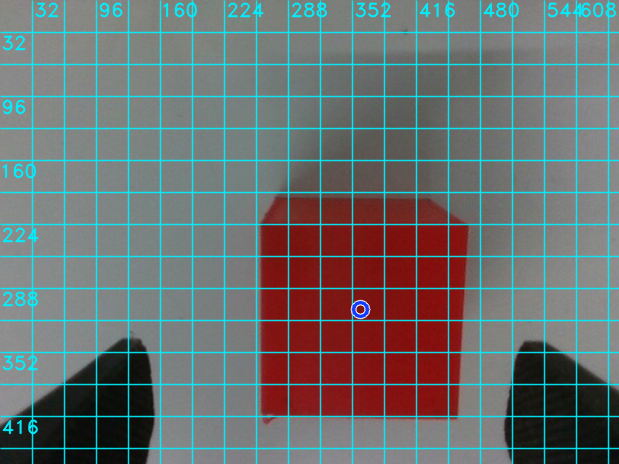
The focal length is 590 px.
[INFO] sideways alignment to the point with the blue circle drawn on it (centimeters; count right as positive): +0.9
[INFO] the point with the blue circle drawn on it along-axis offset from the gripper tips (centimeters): 3.0
